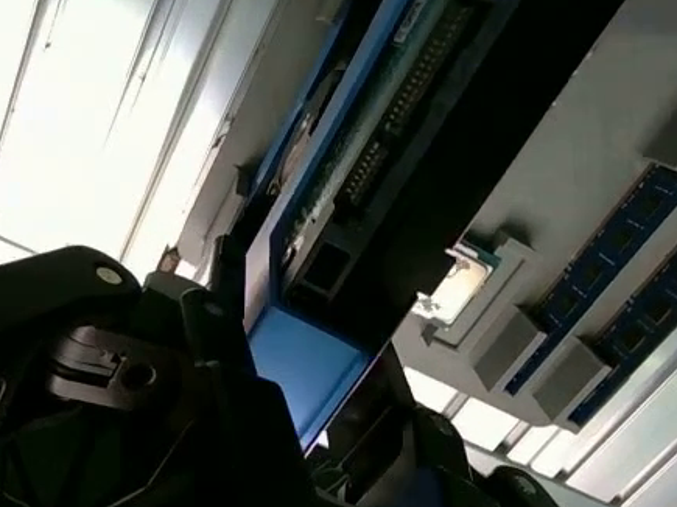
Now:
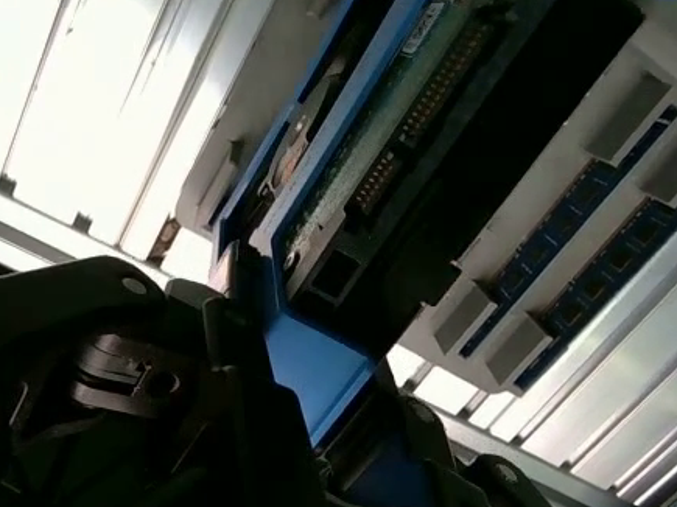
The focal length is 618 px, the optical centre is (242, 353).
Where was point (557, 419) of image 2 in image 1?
[607, 450]
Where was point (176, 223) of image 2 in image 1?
[177, 253]
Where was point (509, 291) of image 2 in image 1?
[560, 318]
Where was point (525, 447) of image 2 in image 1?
[570, 482]
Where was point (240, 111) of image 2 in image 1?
[245, 130]
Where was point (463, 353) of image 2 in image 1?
[509, 389]
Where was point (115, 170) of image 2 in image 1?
[107, 197]
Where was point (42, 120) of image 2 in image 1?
[22, 145]
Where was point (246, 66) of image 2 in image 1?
[251, 74]
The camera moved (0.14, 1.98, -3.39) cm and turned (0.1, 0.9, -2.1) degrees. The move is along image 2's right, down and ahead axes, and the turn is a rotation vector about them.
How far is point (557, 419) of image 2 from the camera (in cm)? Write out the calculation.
Same point in image 1: (607, 450)
Lens distortion: small
Without the rotation = (607, 450) rotated by (-0.1, -0.9, 2.1) degrees = (590, 463)
Parallax in y = 463 - 419 = 44 px
Pixels from centre = 463 - 353 = 110 px
Depth = (focal length * move down - pixels from centre * move ahead) / parallax = (618 * 1.98 - 110 * (-3.39)) / 44 = (1223.64 - (-372.9)) / 44 = 1596.54 / 44 = 36.3 cm
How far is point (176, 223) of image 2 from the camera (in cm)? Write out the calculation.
Same point in image 1: (177, 253)
Lens distortion: small
Without the rotation = (177, 253) rotated by (-0.1, -0.9, 2.1) degrees = (171, 251)
Parallax in y = 251 - 223 = 28 px
Pixels from centre = 251 - 353 = -102 px
Depth = (focal length * move down - pixels from centre * move ahead) / parallax = (618 * 1.98 - (-102) * (-3.39)) / 28 = (1223.64 - 345.78) / 28 = 877.86 / 28 = 31.4 cm
